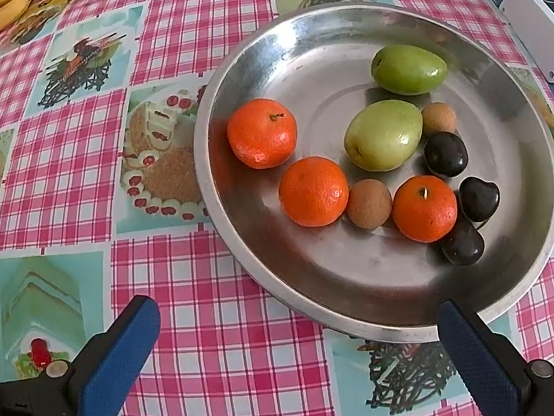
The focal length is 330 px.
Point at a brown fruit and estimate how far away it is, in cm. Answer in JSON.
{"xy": [368, 209], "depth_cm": 16.7}
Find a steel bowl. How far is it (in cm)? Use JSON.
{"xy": [377, 284], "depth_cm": 17.0}
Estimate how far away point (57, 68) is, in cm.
23.6
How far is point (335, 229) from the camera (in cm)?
18.2
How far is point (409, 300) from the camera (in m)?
0.162
